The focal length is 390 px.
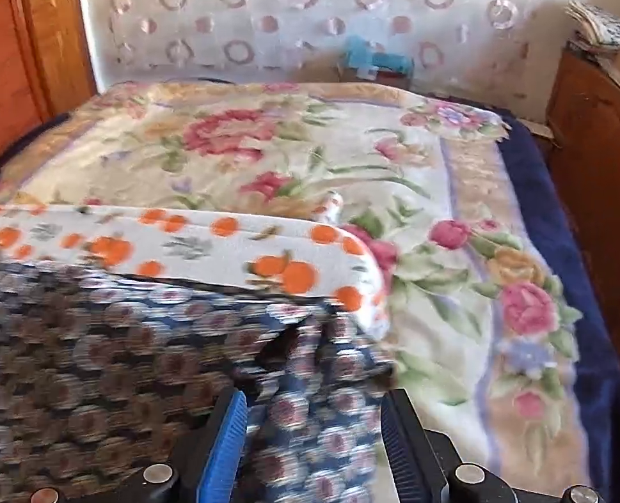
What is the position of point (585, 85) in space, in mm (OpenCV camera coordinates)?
(1156, -753, 1284)

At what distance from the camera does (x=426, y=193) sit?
2.716ft

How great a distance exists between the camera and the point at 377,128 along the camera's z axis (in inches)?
41.91

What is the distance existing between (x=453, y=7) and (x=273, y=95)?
1018 mm

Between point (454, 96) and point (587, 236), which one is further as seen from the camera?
point (454, 96)

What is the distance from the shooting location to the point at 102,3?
163.2 cm

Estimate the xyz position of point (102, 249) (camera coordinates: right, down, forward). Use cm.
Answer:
(-17.3, -0.6, 29.9)

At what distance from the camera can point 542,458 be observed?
340mm

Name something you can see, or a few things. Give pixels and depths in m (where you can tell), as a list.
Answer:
- cushion (189, 248)
- floral blanket (317, 152): 0.958 m

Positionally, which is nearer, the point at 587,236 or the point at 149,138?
the point at 149,138

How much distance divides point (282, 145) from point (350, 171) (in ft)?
0.673

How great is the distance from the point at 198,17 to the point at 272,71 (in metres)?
0.487

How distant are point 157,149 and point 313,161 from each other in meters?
0.427

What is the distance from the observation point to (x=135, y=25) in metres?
1.736

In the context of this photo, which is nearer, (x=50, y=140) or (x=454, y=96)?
(x=50, y=140)

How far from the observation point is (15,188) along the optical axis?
77.7 centimetres

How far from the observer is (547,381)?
0.417m

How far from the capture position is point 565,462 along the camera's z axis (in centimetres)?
33.3
